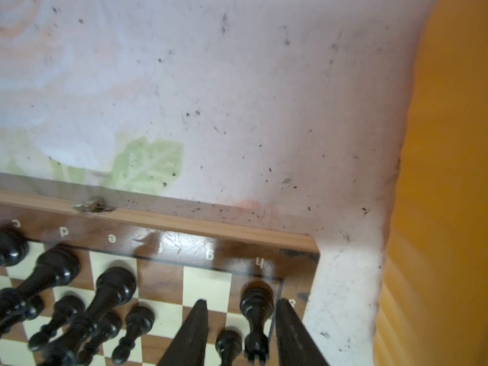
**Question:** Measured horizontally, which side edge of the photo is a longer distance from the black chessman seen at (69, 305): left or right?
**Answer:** right

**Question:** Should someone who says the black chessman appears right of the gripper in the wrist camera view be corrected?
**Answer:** yes

